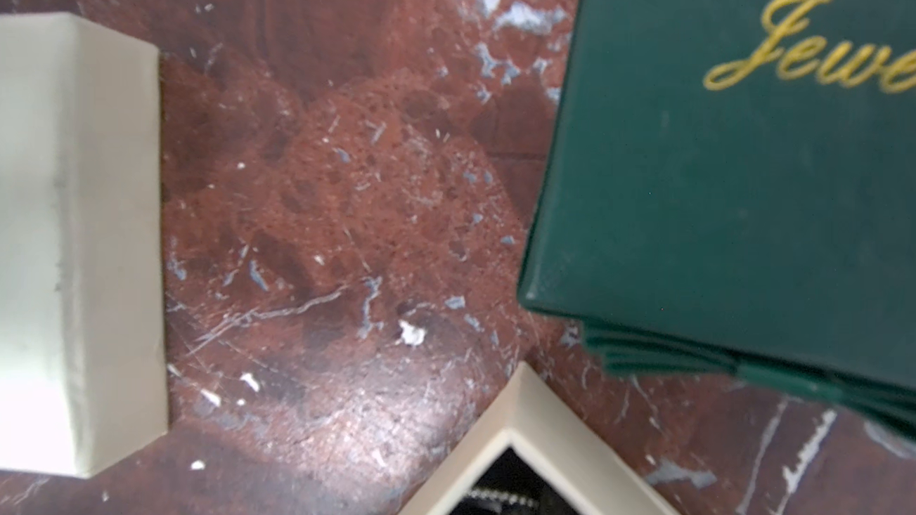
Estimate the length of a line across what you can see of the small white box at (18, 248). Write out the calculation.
Actual size: about 8.5 cm
Edges: (18, 15), (18, 469)
Apparent size = 469 - 15 = 454 px
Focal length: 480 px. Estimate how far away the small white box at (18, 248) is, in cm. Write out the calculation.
Depth = focal length * actual size / apparent size = 480 * 8.5 / 454 = 9.0 cm
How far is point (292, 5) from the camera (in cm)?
10.8
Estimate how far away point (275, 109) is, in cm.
11.0
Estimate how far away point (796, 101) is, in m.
0.07
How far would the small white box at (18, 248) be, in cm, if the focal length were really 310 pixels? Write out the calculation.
Depth = focal length * actual size / apparent size = 310 * 8.5 / 454 = 5.8 cm
